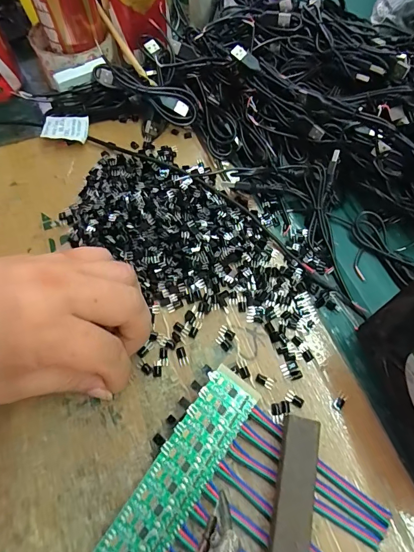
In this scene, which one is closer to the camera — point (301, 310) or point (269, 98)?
point (301, 310)

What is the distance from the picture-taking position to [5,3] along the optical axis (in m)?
0.398

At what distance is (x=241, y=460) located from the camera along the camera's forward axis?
0.243m

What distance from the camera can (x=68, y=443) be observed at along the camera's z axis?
0.830 ft

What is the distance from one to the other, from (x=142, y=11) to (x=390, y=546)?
1.529ft

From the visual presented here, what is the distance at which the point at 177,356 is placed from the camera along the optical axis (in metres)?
0.270

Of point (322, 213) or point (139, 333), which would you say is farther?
point (322, 213)

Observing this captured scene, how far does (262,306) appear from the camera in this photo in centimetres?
27.8

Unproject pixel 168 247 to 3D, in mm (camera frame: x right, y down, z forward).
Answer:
(-28, -27, 289)

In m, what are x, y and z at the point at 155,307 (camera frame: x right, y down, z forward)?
(-0.037, 0.018, 0.283)

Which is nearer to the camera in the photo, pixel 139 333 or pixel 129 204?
pixel 139 333

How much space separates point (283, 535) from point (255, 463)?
36mm

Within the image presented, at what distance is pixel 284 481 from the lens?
226 mm

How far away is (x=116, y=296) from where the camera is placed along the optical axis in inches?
8.75

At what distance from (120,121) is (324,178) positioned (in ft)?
0.707

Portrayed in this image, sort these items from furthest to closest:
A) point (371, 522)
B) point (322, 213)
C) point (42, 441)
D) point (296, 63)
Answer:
point (296, 63) > point (322, 213) > point (42, 441) > point (371, 522)

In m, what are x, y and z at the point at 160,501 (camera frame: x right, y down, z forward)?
(-0.024, 0.121, 0.233)

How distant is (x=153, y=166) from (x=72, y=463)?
227 millimetres

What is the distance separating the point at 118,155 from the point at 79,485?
0.251 meters

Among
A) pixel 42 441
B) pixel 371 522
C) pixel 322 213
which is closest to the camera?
pixel 371 522

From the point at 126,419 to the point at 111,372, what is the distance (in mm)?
46

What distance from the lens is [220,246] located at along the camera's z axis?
0.959 ft

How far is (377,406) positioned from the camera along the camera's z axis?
0.835 ft
